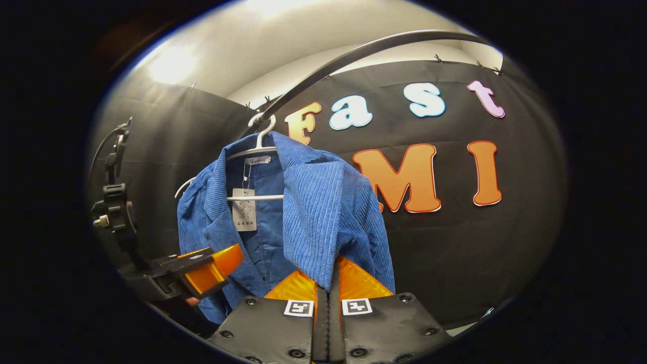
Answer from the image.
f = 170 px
Not the pixel distance, the real one: how far is the spot at 250,165 from the spot at 204,172, in cm? Return JSON.
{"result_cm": 11.0}

From where this photo was taken, how far away is the spot at 204,172, in cm? Return JSON.
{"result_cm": 27.3}

Assess if the spot at 201,145 is at a larger distance from the camera than the spot at 329,241. Return JSON.
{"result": true}

How far off is the spot at 412,244 from whoever took this picture, in cm? Return JSON.
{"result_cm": 59.8}

